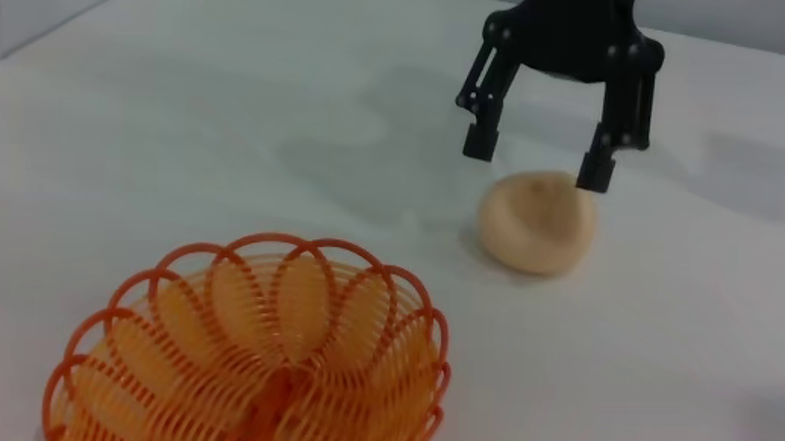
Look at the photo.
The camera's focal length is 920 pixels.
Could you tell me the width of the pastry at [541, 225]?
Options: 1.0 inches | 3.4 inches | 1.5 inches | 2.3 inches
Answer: 2.3 inches
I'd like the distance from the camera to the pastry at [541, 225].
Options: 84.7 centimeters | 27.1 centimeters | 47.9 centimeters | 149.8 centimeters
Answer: 47.9 centimeters
